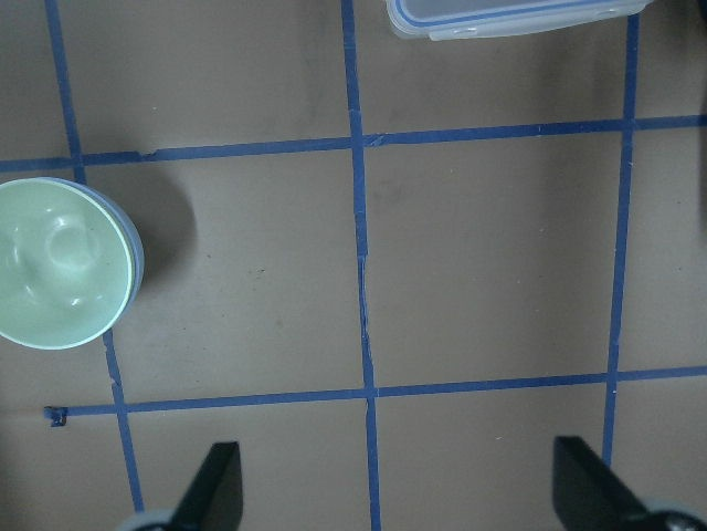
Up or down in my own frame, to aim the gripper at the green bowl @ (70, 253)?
Up
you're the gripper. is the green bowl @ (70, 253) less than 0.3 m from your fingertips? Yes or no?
No
